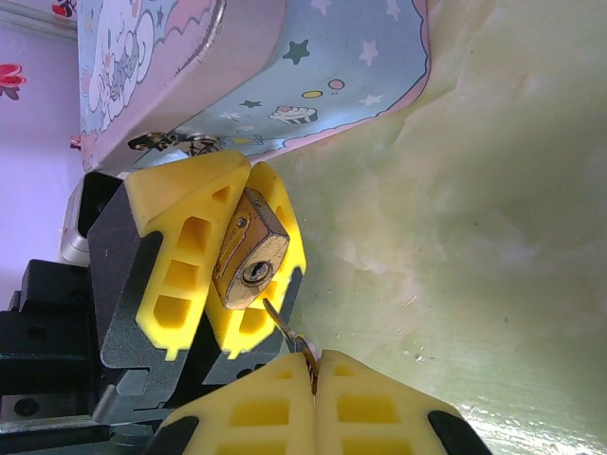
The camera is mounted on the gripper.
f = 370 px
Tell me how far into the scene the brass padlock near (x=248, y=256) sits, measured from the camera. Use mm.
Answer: 103 mm.
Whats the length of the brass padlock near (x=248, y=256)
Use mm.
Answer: 33 mm.
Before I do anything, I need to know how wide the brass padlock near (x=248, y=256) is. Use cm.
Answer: 1.9 cm.
